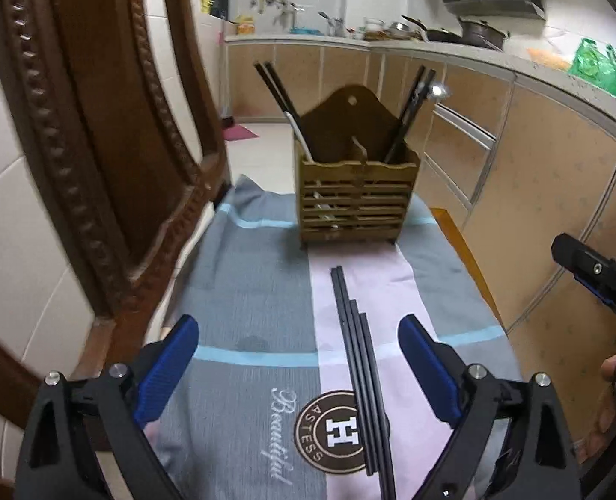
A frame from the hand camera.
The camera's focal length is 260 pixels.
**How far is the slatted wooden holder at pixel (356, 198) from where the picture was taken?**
30.0 cm

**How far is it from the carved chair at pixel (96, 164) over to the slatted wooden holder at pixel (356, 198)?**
26.4 cm

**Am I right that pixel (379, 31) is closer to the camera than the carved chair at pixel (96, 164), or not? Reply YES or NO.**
NO

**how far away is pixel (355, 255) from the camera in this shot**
34.1 cm

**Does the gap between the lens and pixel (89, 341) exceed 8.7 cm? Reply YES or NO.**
YES

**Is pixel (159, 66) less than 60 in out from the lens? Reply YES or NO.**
YES

